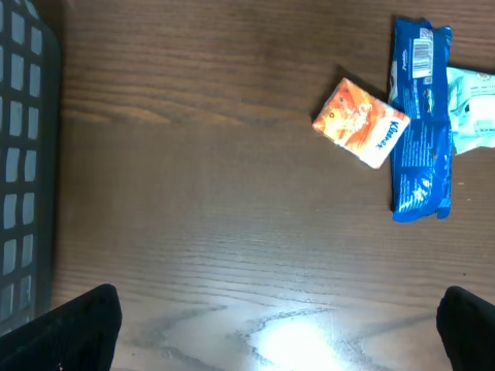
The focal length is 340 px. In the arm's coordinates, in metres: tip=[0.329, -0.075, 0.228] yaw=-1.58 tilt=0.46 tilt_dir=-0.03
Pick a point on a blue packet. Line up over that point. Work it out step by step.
Blue packet: pixel (422, 155)
Spot straight below the gripper: (272, 222)
Error right in the image ~ 0.132 m
Error up in the image ~ 0.065 m
Image right, in the arm's axes = (cos(yaw), sin(yaw)) = (cos(-1.58), sin(-1.58)) = (-0.009, -1.000)
Image up, in the arm's axes = (-sin(yaw), cos(yaw)) = (1.000, -0.009)
Move = error right * image right + error up * image up = 0.132 * (-0.009, -1.000) + 0.065 * (1.000, -0.009) = (0.064, -0.133) m
New position = tip + move = (0.329, -0.075) + (0.064, -0.133) = (0.393, -0.208) m
Length of the move = sqrt(0.064**2 + (-0.133)**2) = 0.148 m
Lined up before the move (within 0.02 m)? 0.148 >= 0.02, so no
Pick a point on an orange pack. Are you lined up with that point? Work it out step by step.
Orange pack: pixel (358, 122)
Spot straight below the gripper: (272, 222)
Error right in the image ~ 0.075 m
Error up in the image ~ 0.094 m
Image right, in the arm's axes = (cos(yaw), sin(yaw)) = (cos(-1.58), sin(-1.58)) = (-0.009, -1.000)
Image up, in the arm's axes = (-sin(yaw), cos(yaw)) = (1.000, -0.009)
Move = error right * image right + error up * image up = 0.075 * (-0.009, -1.000) + 0.094 * (1.000, -0.009) = (0.093, -0.076) m
New position = tip + move = (0.329, -0.075) + (0.093, -0.076) = (0.422, -0.151) m
Length of the move = sqrt(0.093**2 + (-0.076)**2) = 0.120 m
Lined up (within 0.02 m)? 0.120 >= 0.02, so no
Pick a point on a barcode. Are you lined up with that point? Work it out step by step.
Barcode: pixel (422, 46)
Spot straight below the gripper: (272, 222)
Error right in the image ~ 0.131 m
Error up in the image ~ 0.161 m
Image right, in the arm's axes = (cos(yaw), sin(yaw)) = (cos(-1.58), sin(-1.58)) = (-0.009, -1.000)
Image up, in the arm's axes = (-sin(yaw), cos(yaw)) = (1.000, -0.009)
Move = error right * image right + error up * image up = 0.131 * (-0.009, -1.000) + 0.161 * (1.000, -0.009) = (0.160, -0.132) m
New position = tip + move = (0.329, -0.075) + (0.160, -0.132) = (0.489, -0.207) m
Length of the move = sqrt(0.160**2 + (-0.132)**2) = 0.207 m
Lined up (within 0.02 m)? 0.207 >= 0.02, so no
